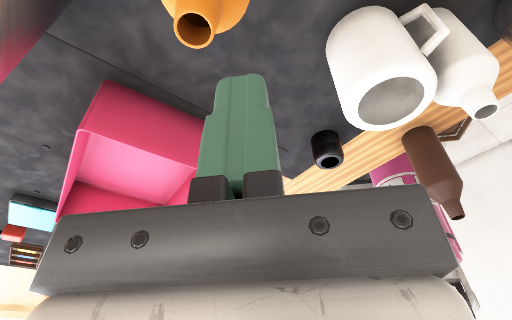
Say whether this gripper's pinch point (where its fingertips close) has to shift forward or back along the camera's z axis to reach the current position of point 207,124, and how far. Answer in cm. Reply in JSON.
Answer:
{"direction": "back", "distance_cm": 3.1}

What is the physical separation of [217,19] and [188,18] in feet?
0.244

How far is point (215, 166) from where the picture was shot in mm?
86

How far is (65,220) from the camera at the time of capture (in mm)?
74

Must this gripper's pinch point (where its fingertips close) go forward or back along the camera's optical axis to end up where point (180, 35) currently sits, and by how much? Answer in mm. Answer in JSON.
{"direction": "forward", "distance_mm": 44}

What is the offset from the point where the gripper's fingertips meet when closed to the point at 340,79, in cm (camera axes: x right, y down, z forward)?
(10.4, -7.1, 19.7)

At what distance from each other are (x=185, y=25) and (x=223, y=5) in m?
0.029

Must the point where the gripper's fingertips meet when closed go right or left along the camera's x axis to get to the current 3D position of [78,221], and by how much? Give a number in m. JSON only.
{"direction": "left", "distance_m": 0.043}

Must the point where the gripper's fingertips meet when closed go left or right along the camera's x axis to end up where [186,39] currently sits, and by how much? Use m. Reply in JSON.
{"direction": "left", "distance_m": 0.041}

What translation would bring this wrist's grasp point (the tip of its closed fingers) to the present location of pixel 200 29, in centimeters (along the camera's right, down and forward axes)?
(-3.5, -6.8, 6.6)

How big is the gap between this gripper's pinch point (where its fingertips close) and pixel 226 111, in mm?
30

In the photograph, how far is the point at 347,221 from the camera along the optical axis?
0.062 metres

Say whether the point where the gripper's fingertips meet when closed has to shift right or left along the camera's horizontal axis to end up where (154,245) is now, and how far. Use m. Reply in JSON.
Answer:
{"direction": "left", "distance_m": 0.020}

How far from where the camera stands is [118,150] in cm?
55.8

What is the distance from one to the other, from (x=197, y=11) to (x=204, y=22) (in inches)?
3.47

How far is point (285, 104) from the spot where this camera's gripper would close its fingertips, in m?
0.360

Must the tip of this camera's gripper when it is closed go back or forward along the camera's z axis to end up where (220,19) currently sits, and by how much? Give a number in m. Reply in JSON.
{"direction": "forward", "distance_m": 0.060}

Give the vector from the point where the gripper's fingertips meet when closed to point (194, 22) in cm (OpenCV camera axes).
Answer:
(-4.9, -9.4, 10.7)

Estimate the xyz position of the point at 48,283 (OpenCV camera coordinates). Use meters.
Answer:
(-0.048, 0.029, 0.064)

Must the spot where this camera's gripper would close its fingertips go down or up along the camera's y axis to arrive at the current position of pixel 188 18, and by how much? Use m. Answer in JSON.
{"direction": "up", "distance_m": 0.096}
